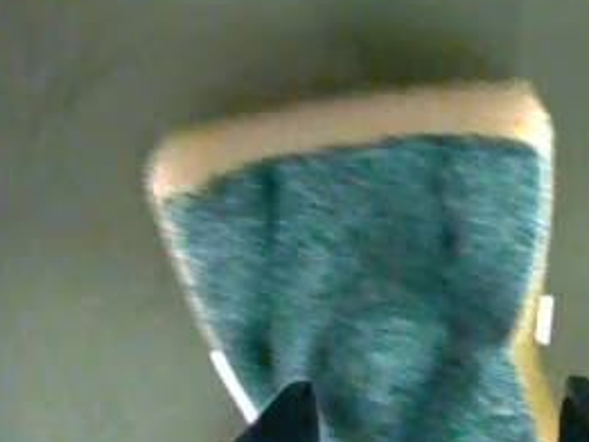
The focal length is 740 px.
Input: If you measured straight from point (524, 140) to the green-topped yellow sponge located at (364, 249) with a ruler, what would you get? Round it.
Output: 1 inch.
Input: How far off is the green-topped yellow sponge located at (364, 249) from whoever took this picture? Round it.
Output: 4 inches.
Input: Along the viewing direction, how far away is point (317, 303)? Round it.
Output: 4 inches.
